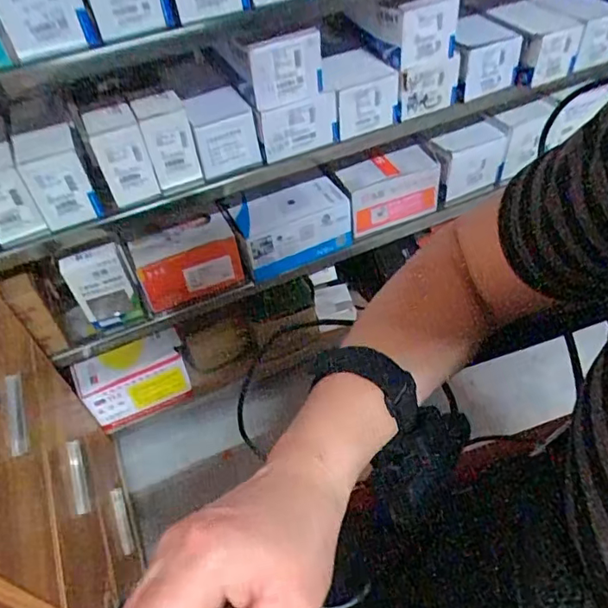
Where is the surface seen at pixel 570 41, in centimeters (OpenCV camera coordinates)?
(42.3, -41.6, 84.3)

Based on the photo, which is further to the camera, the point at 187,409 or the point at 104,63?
the point at 187,409

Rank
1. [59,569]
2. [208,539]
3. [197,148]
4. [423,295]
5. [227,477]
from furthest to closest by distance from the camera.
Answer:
1. [227,477]
2. [197,148]
3. [59,569]
4. [423,295]
5. [208,539]

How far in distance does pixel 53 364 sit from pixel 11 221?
25.2cm

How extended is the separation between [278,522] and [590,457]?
0.464 feet

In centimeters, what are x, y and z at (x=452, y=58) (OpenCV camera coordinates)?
(22.0, -36.5, 78.9)

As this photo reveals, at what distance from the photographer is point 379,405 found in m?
0.283

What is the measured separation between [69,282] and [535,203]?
2.295 feet

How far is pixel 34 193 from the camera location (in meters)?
0.682

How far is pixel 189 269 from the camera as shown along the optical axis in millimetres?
864

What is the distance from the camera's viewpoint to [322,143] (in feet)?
2.621

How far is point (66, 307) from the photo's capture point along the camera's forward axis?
2.732ft

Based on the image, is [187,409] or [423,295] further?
[187,409]

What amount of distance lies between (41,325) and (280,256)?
38.9 centimetres

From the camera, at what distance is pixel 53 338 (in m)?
0.836

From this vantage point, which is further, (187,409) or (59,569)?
(187,409)

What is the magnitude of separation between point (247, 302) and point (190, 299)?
0.110 meters

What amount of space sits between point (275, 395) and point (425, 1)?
28.91 inches

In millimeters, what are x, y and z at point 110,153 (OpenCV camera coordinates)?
(-257, -199, 703)

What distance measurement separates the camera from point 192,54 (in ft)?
2.135

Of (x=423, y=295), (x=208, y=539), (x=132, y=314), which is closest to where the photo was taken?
(x=208, y=539)

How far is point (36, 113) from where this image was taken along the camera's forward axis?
71.4 cm

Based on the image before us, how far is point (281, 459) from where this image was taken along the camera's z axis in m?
0.248
